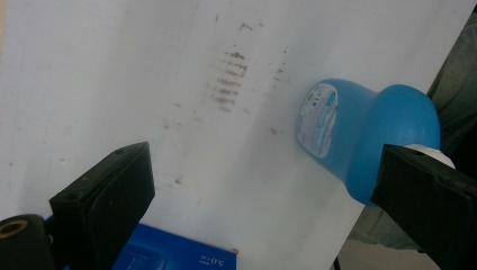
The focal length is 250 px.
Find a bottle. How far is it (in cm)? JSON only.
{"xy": [359, 135], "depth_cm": 16.2}
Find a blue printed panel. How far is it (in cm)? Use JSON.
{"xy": [174, 254], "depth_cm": 31.4}
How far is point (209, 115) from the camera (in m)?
0.308
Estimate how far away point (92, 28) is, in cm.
28.3
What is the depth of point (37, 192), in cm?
33.4
